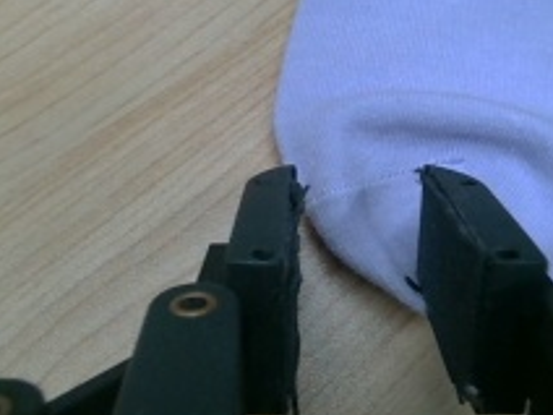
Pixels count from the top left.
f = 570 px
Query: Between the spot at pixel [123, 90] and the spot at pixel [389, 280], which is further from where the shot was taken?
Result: The spot at pixel [123, 90]
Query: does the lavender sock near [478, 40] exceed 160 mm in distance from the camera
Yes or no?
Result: No
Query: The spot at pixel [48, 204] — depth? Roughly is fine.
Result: About 117 mm
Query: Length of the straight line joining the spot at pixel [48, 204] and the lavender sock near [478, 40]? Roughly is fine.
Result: About 98 mm
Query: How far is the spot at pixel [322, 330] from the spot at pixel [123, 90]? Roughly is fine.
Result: About 69 mm
